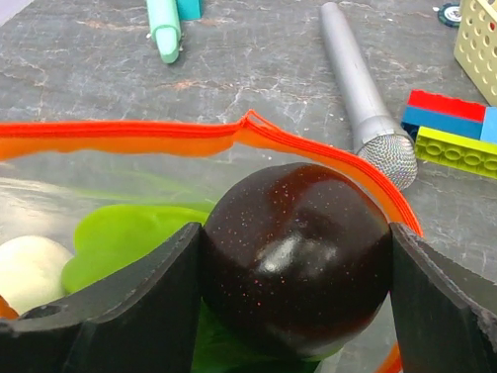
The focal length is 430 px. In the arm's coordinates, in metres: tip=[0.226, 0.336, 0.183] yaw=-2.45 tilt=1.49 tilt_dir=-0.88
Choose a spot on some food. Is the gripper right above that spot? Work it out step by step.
Food: at (296, 235)
Where the gripper would land: (297, 231)
Offset right in the image ≈ 0.001 m
Offset up in the image ≈ -0.015 m
Image right, in the arm's axes = (cos(yaw), sin(yaw)) = (cos(-2.45), sin(-2.45)) = (-0.770, -0.638)
Image up, in the arm's axes = (-sin(yaw), cos(yaw)) = (0.638, -0.770)
Move = offset right · image right + offset up · image up = 0.001 · (-0.770, -0.638) + (-0.015) · (0.638, -0.770) = (-0.010, 0.011) m
Goal = tip + move = (0.226, 0.336) + (-0.010, 0.011) = (0.216, 0.347) m
Length of the move = √((-0.010)² + 0.011²) = 0.015 m
Lined up (within 0.02 m)? 0.015 < 0.02, so yes
